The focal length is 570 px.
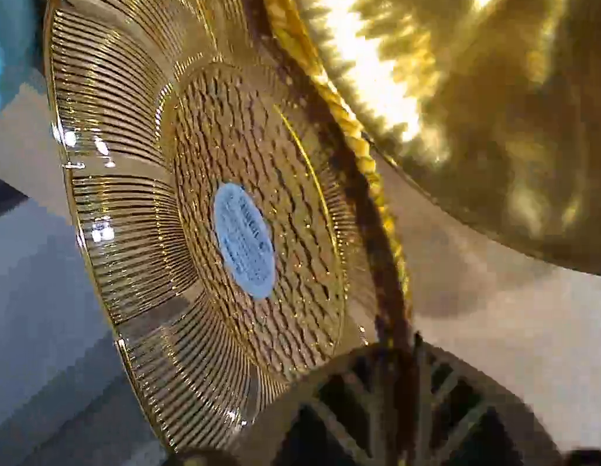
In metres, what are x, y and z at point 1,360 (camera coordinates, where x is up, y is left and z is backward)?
(-0.463, 1.086, -2.127)

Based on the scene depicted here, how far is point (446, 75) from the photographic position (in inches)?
7.82

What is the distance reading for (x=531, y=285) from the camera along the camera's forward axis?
0.242 meters

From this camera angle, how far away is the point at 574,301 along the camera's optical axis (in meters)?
0.230

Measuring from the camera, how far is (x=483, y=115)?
196mm

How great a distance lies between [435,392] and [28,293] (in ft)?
8.545

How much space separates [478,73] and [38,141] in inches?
20.86

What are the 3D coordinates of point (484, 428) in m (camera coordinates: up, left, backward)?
(-0.031, -0.028, -0.086)

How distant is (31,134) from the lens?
60.4 cm

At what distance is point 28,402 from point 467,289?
1982 millimetres

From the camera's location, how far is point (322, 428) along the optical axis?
94mm

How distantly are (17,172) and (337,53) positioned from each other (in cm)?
63.2

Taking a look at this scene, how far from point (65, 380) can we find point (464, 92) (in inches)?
81.39

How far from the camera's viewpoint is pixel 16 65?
0.407m

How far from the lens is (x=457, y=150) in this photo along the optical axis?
0.209 metres

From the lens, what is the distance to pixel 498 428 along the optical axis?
8.3 cm

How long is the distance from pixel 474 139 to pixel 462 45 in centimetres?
3.5

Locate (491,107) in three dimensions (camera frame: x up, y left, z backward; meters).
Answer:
(0.045, -0.066, -0.193)
